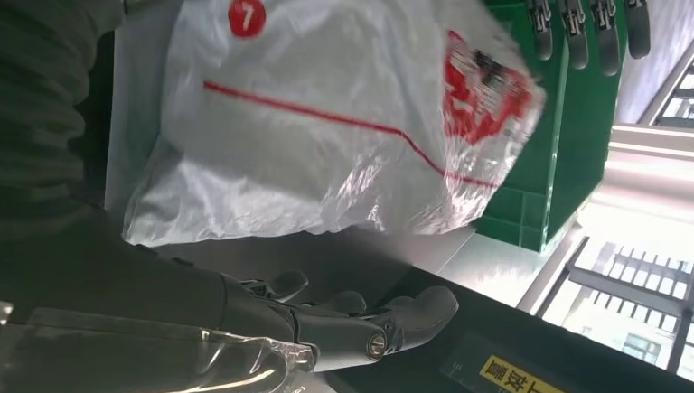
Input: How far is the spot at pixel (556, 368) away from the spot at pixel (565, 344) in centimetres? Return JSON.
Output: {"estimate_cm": 2}
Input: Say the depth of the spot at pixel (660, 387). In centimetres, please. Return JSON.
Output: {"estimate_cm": 24}
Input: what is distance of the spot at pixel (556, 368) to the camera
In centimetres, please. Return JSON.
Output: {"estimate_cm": 27}
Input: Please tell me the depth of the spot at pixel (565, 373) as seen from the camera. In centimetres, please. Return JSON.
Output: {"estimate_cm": 27}
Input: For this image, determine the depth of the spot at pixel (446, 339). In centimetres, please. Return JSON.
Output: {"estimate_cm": 32}
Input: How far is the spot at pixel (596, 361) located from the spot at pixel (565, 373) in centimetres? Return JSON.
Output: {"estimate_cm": 2}
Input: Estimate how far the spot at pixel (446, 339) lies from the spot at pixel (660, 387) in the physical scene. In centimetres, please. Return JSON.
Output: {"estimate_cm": 14}
